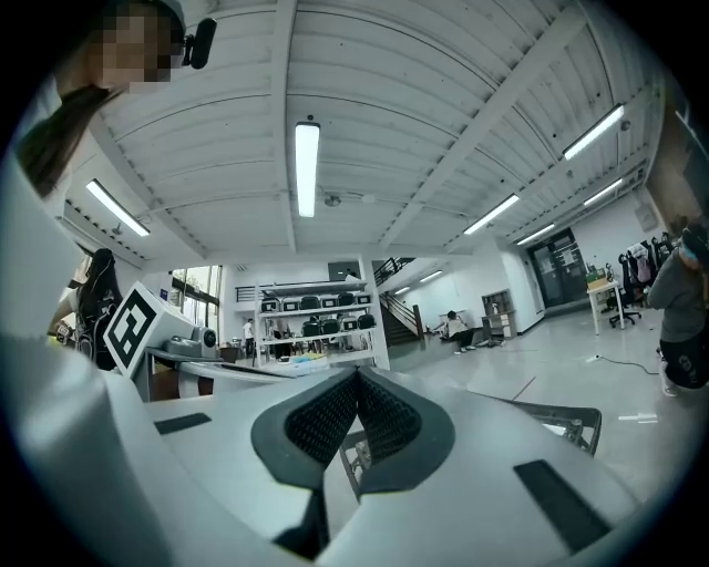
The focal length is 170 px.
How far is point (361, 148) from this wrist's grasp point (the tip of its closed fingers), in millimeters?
2246

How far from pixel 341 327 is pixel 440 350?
2667 millimetres

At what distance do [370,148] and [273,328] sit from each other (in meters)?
3.140

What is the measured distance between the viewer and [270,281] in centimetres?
757.1

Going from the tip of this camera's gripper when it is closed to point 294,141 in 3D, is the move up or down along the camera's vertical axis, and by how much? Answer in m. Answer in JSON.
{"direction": "up", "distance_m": 1.589}

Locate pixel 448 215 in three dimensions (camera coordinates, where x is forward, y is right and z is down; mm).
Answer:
(3082, 1870, -1428)

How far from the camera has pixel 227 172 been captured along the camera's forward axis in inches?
59.75

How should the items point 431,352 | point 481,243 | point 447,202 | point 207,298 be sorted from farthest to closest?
point 207,298 > point 481,243 > point 431,352 > point 447,202

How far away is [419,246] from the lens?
4275 millimetres

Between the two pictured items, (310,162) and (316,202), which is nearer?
(310,162)

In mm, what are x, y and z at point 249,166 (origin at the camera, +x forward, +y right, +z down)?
(1551, -1291, -1408)

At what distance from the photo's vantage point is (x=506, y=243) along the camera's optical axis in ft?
13.950

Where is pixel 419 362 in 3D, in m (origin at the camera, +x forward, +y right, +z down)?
(3.568, 1.433, 1.833)

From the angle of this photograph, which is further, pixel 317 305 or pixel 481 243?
pixel 481 243

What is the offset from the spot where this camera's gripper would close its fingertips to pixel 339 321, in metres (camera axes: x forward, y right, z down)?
(2.882, -0.325, 0.631)

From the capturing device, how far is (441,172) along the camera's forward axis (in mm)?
1886

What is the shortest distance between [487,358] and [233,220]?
5379 mm

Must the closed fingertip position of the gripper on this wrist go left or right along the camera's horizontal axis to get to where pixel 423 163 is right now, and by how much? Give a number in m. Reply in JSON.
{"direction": "right", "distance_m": 0.895}

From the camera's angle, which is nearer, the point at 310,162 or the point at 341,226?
the point at 310,162

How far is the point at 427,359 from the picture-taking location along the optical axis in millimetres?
3626

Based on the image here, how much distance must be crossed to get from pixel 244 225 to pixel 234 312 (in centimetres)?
659.0

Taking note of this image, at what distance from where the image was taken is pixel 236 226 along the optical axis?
2.495m

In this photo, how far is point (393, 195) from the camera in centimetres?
246.7

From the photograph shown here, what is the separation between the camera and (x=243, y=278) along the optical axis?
746.2 centimetres

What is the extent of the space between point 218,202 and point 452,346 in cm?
566.4

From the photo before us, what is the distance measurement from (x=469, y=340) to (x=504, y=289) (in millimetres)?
1794

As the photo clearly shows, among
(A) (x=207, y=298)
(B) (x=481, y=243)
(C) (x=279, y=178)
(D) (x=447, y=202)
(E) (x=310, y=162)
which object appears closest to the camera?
(E) (x=310, y=162)
